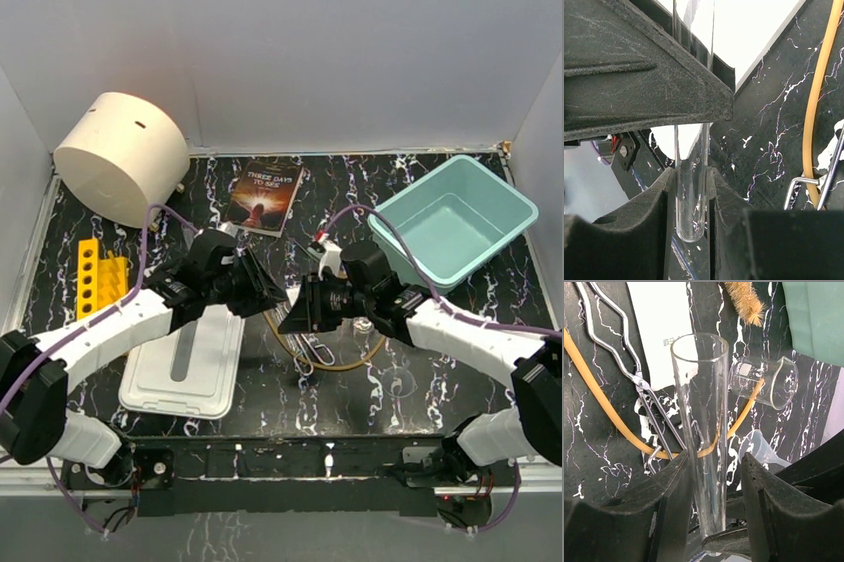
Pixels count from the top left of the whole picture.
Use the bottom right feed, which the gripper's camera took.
**tcp to the brown brush at [747, 302] along the approach axis, how far
No need to be exact. Reply in plain English.**
Around 8 inches to go.

**what's the side-to-side gap from the fingers to the white packet at [664, 323]
No need to be exact. Reply in plain English.**
Maybe 2 inches left.

**For alignment with the brown brush at [747, 302], would you move the gripper left or right? Reply in plain English.**
Right!

**How far forward is the white packet at [664, 323], measured from the fingertips along where the gripper points? No need to be exact. Reply in plain English.**
The white packet at [664, 323] is 5 inches ahead.

